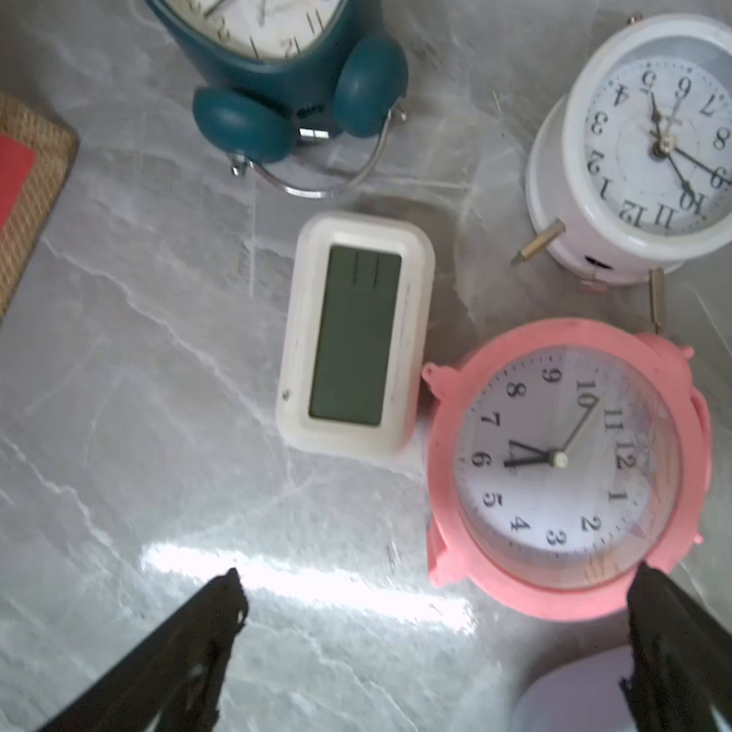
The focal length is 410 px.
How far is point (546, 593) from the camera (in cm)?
15.1
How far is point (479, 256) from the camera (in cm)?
19.2
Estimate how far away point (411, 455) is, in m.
0.190
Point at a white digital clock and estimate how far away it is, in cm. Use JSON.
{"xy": [355, 335], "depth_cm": 16.1}
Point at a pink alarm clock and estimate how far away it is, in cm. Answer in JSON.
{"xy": [563, 470], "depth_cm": 16.6}
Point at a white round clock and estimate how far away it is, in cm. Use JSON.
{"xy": [660, 144], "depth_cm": 15.2}
